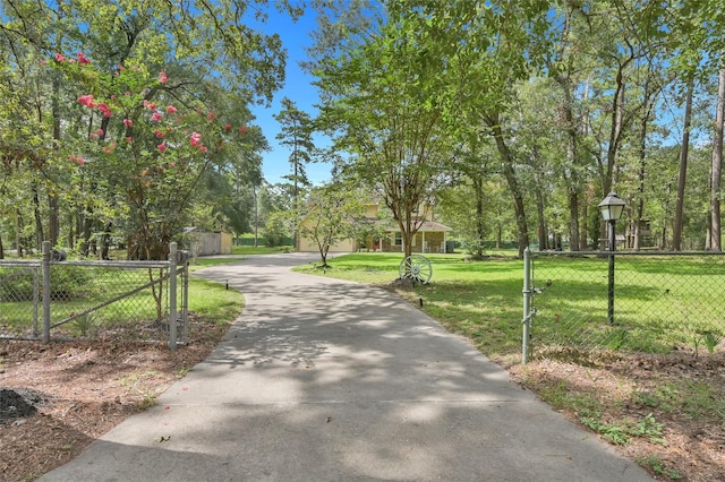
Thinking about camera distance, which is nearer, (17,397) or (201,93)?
(17,397)

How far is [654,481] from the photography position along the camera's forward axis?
2.22m

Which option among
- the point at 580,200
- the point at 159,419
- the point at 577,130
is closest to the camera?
the point at 159,419

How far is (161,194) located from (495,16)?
5.21 metres

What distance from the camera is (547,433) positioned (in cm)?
277

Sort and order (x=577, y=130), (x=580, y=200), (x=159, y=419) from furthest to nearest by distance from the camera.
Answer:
1. (x=580, y=200)
2. (x=577, y=130)
3. (x=159, y=419)

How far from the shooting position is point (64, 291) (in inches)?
278

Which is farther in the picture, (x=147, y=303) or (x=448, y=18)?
(x=147, y=303)

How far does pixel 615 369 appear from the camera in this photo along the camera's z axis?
4.06m

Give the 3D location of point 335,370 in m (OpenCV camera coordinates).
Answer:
(-0.28, 1.38, 4.11)

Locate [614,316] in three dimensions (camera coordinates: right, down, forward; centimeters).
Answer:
(432, 129, 665)

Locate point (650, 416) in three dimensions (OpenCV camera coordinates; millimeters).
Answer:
(2190, 1338, 2945)

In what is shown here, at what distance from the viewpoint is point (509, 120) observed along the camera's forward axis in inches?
829

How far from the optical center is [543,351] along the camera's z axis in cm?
453

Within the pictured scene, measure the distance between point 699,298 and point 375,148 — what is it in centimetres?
835

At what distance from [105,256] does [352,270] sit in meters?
10.1

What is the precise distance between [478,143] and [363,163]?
313cm

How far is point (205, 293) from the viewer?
9.47 m

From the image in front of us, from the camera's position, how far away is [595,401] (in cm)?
328

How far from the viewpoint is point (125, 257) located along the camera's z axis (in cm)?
706

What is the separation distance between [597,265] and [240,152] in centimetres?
1352

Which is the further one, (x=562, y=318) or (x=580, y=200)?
(x=580, y=200)

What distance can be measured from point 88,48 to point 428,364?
1542 cm
